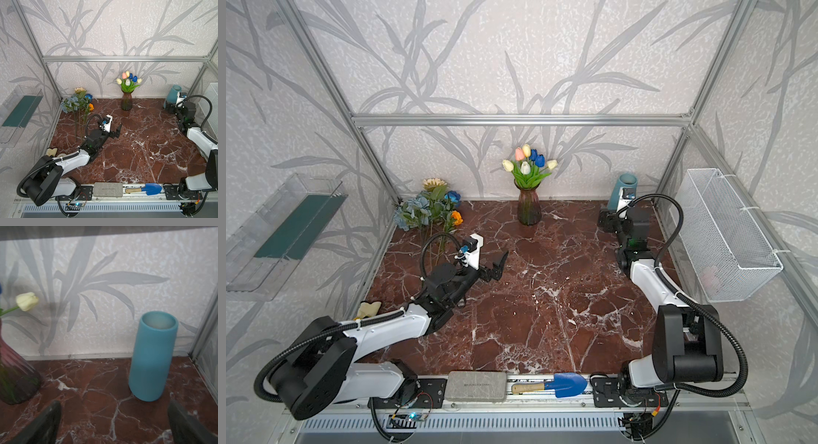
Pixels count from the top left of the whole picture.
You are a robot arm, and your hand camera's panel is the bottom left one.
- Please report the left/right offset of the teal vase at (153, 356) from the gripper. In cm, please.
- 8.3 centimetres right
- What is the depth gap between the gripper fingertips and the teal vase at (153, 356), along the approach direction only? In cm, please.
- 14.0 centimetres
